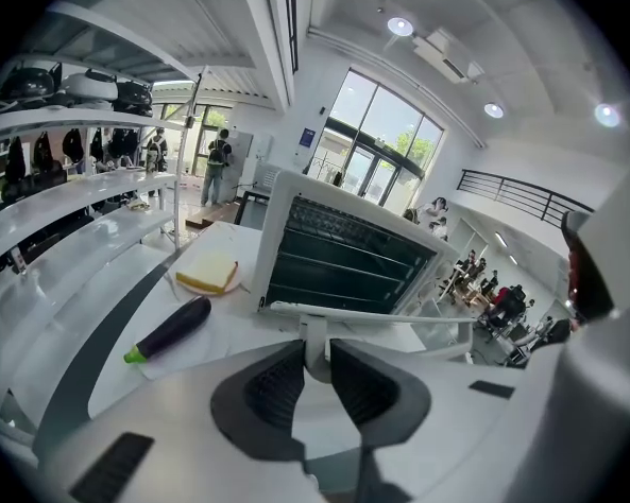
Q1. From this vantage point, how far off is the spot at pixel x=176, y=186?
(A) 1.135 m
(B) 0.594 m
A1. (A) 1.135 m

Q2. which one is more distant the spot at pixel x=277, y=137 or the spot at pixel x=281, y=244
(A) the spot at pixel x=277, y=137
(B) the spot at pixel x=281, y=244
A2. (A) the spot at pixel x=277, y=137

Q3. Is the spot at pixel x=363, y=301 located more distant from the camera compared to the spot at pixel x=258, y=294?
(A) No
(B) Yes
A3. (B) Yes

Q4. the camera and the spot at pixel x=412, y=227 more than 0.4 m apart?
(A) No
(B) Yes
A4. (A) No

